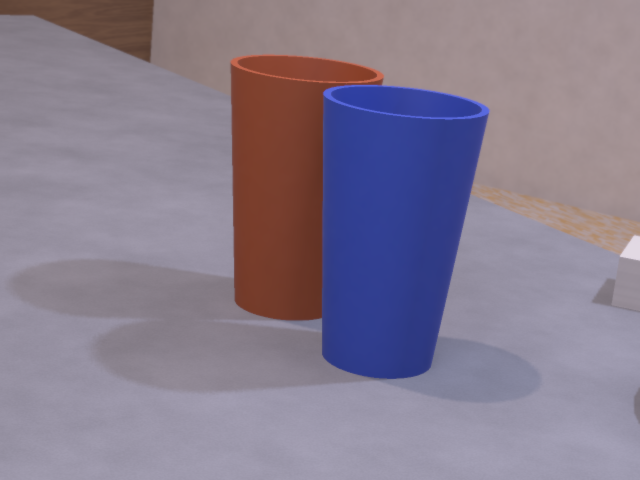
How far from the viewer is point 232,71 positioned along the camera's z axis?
0.57 metres

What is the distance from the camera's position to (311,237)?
22.64 inches

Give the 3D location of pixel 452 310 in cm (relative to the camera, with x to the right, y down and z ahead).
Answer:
(6.2, 3.3, 62.3)

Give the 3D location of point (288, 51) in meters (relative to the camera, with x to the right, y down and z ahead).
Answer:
(-0.105, -0.630, 4.431)

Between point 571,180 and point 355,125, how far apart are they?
3.53 metres

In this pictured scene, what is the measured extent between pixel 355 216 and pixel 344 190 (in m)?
0.01

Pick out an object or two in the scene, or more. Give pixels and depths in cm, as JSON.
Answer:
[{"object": "cup", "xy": [281, 179], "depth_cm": 56.5}]

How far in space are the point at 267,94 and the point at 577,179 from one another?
3.48 metres

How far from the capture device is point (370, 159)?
503 millimetres

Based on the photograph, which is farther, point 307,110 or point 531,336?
point 531,336

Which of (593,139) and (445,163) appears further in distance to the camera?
(593,139)

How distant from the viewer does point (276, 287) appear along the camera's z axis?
583 mm

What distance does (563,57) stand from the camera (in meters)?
3.89

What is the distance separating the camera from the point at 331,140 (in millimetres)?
515

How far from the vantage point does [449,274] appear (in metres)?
0.53

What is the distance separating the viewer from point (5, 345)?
0.53 meters

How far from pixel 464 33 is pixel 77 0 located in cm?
130.1
